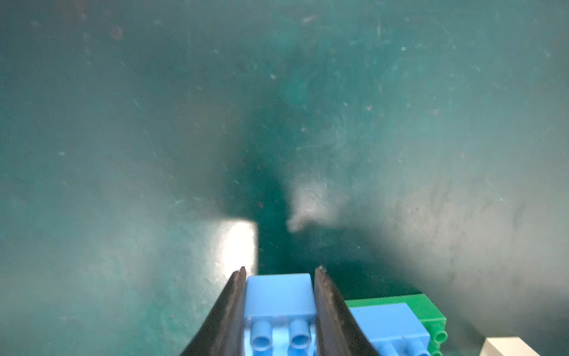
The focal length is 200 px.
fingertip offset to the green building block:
right by 9.3 centimetres, down by 4.4 centimetres, forward by 1.2 centimetres
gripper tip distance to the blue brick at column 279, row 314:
1.6 centimetres
